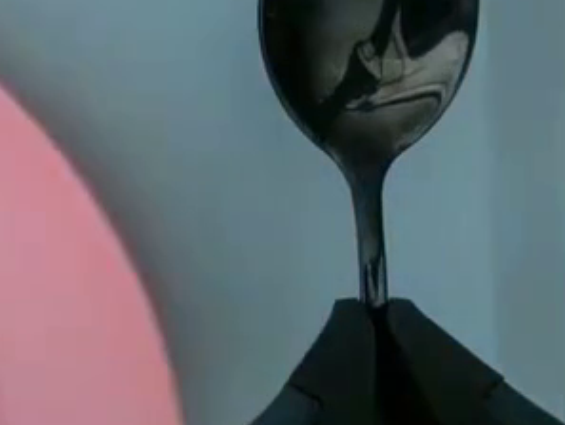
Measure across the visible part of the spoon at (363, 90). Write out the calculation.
True size: about 2.9 cm
Edges: (274, 90), (457, 90)
Size in pixels = 457 - 274 = 183 px
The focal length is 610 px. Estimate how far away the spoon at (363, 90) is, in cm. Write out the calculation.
Depth = focal length * true size / size in pixels = 610 * 2.9 / 183 = 9.7 cm
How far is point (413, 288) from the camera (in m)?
0.170
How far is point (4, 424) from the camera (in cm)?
15.1
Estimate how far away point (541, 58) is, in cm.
16.5
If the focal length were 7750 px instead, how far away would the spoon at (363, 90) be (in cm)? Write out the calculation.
Depth = focal length * true size / size in pixels = 7750 * 2.9 / 183 = 122.8 cm
